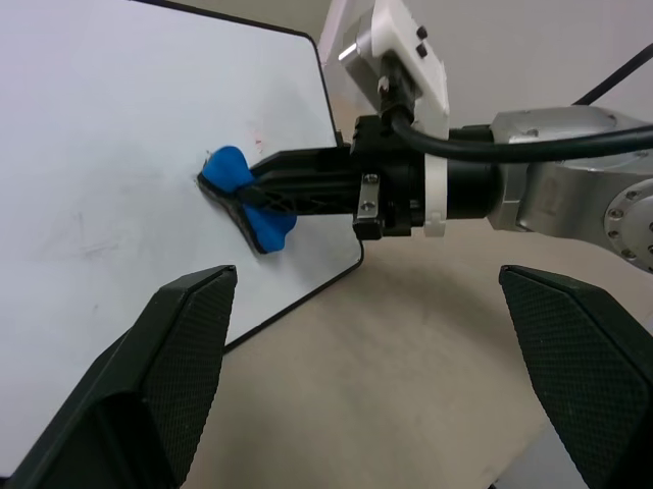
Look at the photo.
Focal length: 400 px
What is the distance between the surface at (144, 85) and the surface at (108, 180), measured point to point?
About 5.9 centimetres.
How far from the camera would you say the surface at (353, 193) is?
About 21.4 centimetres.
How far does the surface at (479, 391) lie from the point of view of this shot?
About 29.3 centimetres.
